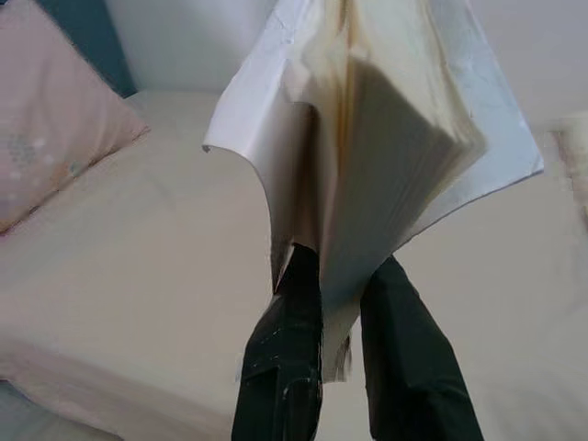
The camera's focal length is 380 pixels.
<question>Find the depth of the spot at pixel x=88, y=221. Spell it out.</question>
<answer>seven hundred seventy-six millimetres</answer>
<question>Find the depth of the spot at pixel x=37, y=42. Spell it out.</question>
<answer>eight hundred thirty-eight millimetres</answer>
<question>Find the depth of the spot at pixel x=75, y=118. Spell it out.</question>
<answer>eight hundred sixty-four millimetres</answer>
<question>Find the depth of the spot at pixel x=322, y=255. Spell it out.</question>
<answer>seventy-seven millimetres</answer>
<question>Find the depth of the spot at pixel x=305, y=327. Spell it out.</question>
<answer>sixty-six millimetres</answer>
